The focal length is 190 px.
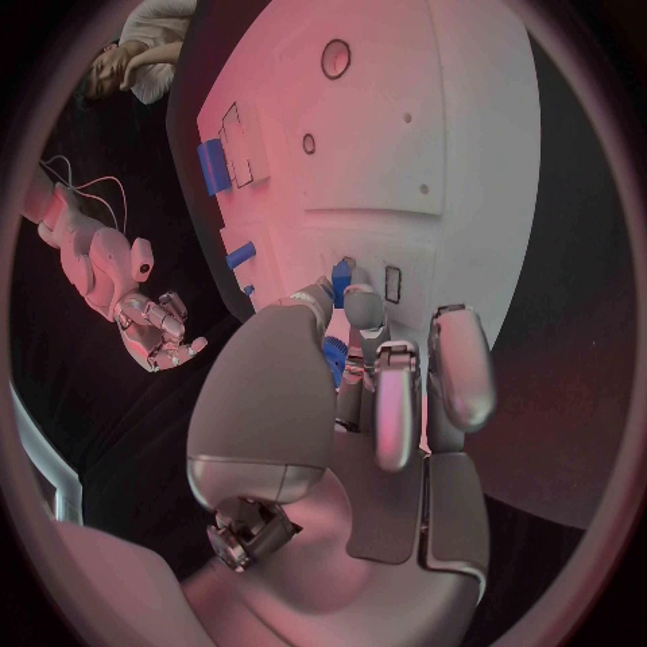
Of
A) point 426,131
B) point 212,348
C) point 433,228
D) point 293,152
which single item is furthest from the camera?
point 212,348

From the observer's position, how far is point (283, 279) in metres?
0.243

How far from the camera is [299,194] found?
140 millimetres

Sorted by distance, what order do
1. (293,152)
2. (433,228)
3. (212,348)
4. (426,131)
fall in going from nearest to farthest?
(426,131)
(433,228)
(293,152)
(212,348)

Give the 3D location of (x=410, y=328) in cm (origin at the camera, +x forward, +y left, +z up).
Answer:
(13.9, -6.6, -0.3)

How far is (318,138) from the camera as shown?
0.103m

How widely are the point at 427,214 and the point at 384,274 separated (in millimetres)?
47

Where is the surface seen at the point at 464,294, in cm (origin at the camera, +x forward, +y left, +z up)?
(10.0, -8.9, 1.5)

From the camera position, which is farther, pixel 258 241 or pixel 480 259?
pixel 258 241

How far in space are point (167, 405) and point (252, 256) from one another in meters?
0.901

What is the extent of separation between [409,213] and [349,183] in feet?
0.136

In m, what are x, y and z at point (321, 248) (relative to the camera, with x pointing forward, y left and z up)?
(0.159, 0.005, 0.053)

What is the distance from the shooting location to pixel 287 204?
164mm

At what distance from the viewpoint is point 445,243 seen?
0.094 m

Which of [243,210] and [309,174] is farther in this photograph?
[243,210]

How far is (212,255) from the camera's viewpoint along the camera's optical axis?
1.455ft

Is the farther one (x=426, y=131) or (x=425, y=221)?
(x=425, y=221)

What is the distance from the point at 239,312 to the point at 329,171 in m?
0.503

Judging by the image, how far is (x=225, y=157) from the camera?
17.7 cm

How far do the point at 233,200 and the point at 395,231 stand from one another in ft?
0.779

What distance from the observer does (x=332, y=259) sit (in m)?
0.157

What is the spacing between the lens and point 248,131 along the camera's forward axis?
0.128 metres
